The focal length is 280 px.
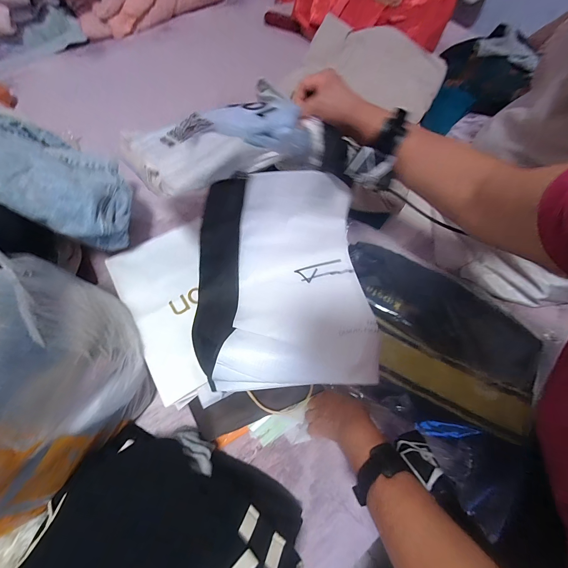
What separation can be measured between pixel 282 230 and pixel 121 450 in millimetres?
388

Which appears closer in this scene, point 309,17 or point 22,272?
point 22,272

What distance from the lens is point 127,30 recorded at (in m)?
0.959

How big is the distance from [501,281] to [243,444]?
55.1cm

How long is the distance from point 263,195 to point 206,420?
0.348 m

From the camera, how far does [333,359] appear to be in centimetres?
34.8

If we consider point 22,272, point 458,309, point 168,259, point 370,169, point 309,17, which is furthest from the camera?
point 309,17

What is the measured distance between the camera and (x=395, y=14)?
766mm

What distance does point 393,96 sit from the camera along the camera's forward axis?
0.722m

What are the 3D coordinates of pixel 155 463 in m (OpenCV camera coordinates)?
(-0.173, 0.242, 0.374)

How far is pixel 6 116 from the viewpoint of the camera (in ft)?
1.825

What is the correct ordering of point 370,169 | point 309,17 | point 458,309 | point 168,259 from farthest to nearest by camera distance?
point 309,17 → point 168,259 → point 458,309 → point 370,169

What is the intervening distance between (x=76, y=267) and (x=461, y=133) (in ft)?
3.094

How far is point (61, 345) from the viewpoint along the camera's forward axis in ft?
0.940

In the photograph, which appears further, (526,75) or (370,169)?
(526,75)

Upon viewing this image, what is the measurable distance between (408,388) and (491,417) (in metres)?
0.130

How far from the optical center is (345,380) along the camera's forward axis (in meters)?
0.344

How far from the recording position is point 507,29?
0.748m

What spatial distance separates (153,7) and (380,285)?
49.04 inches

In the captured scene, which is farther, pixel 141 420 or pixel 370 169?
pixel 141 420

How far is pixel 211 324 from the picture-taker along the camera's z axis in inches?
15.87

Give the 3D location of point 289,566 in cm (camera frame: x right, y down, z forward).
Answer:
(0.6, 30.4, 30.0)

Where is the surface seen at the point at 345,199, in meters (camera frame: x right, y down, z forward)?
(0.102, -0.140, 0.462)
